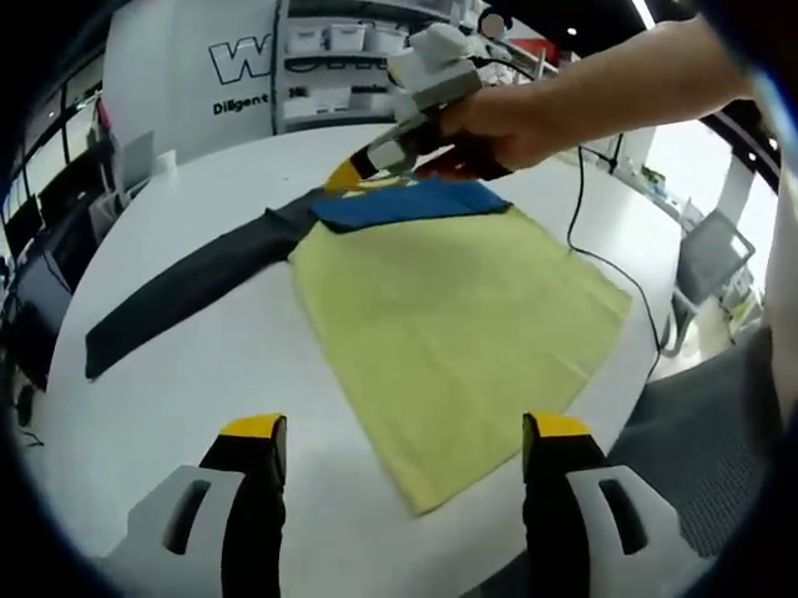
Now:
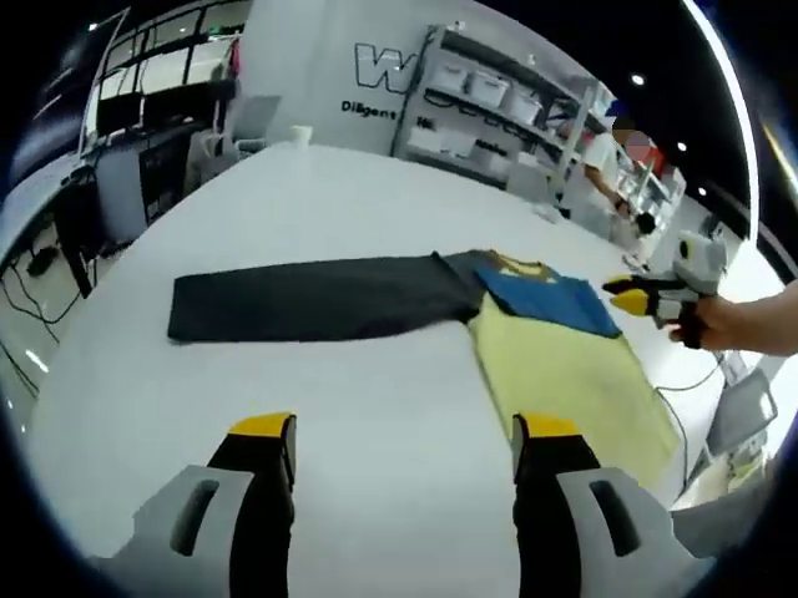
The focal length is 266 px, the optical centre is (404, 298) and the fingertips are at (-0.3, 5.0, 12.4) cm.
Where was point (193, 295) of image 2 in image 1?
[97, 338]
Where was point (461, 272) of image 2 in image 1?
[292, 214]
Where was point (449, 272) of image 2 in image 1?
[280, 220]
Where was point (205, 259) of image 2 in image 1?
[102, 308]
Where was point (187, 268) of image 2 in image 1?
[92, 322]
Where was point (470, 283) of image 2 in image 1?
[303, 220]
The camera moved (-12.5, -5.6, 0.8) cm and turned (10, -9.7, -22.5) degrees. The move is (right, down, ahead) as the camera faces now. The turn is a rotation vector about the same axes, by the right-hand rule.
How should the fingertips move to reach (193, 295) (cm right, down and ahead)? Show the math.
In image 1: (97, 338)
Lens distortion: too large to triangulate
Estimated depth ≈ 19.3 cm
Right of the camera ≈ -19.9 cm
Down from the camera ≈ -0.3 cm
Offset = (right, down, depth) − fingertips = (-19.9, -0.3, 19.3) − (-0.3, 5.0, 12.4) = (-19.6, -5.3, 6.9) cm
Between the fingers? no
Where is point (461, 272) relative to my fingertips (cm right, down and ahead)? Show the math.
In image 1: (292, 214)
Lens distortion: too large to triangulate
Estimated depth ≈ 34.8 cm
Right of the camera ≈ 7.7 cm
Down from the camera ≈ -3.6 cm
Offset = (right, down, depth) − fingertips = (7.7, -3.6, 34.8) − (-0.3, 5.0, 12.4) = (8.0, -8.6, 22.4) cm
Between the fingers? no
